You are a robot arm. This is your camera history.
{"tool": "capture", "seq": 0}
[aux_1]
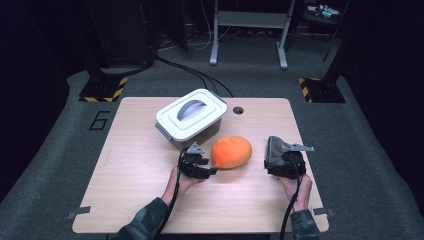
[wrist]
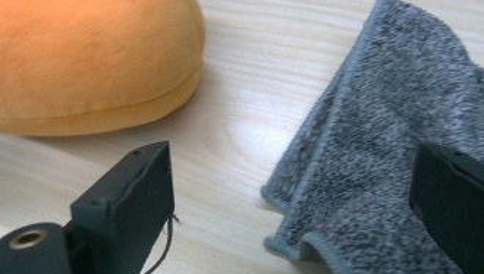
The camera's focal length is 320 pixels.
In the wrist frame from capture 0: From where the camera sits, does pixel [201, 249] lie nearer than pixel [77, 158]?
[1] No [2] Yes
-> 2
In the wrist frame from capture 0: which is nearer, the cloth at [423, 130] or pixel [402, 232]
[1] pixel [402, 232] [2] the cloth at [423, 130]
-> 1
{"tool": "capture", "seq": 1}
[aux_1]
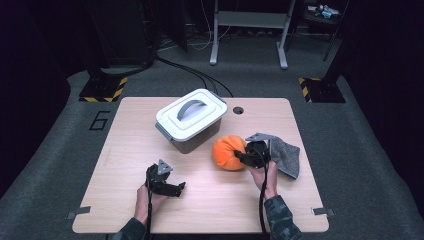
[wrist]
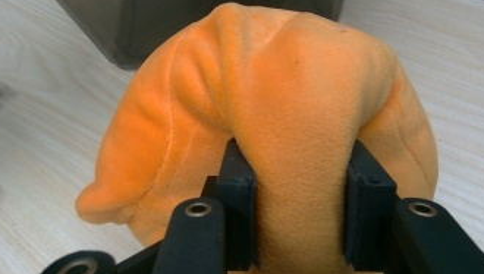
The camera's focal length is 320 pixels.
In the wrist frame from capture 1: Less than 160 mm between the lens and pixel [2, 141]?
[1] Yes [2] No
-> 2
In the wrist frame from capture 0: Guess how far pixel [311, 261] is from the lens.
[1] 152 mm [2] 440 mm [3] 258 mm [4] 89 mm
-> 1
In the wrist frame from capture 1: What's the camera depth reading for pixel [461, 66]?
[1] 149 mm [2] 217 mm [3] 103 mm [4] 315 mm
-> 2
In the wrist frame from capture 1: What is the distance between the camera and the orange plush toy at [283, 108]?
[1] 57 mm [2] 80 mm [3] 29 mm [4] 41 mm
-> 2
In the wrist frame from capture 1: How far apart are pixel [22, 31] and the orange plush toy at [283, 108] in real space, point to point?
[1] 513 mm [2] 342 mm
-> 2
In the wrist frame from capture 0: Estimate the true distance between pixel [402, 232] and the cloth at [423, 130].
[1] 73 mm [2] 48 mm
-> 2
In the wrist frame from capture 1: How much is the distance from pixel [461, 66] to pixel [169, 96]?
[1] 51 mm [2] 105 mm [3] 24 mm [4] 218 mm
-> 4
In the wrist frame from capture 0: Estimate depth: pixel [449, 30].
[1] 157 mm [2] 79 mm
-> 1
